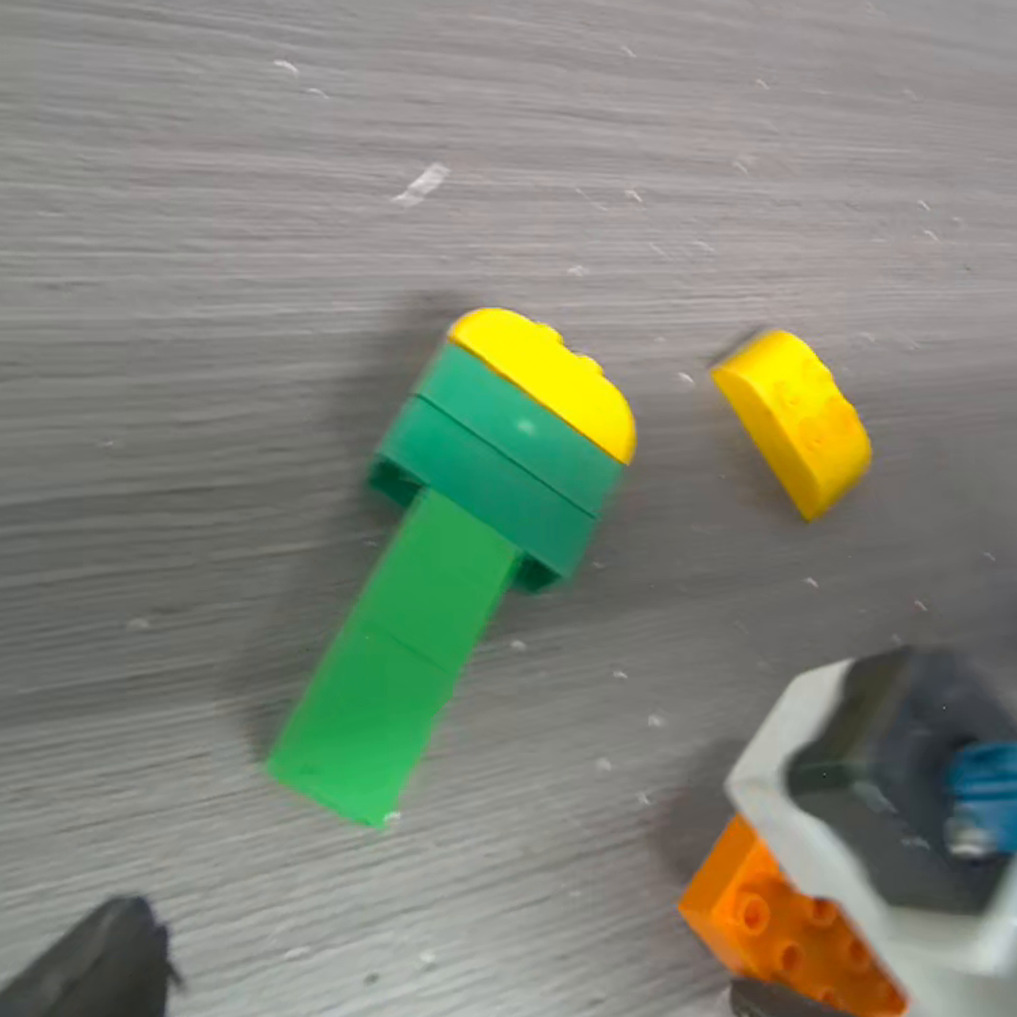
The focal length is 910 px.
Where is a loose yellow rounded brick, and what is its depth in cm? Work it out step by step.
Pixel: (794, 423)
Edges: (748, 341), (847, 491)
Span in pixels = sqrt((847 - 748)^2 + (491 - 341)^2) = 180 px
Real span: about 6.1 cm
Distance = focal length * real span / span in pixels = 910 * 6.1 / 180 = 30.8 cm
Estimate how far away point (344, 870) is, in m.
0.24
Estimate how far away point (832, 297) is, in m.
0.38
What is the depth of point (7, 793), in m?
0.22
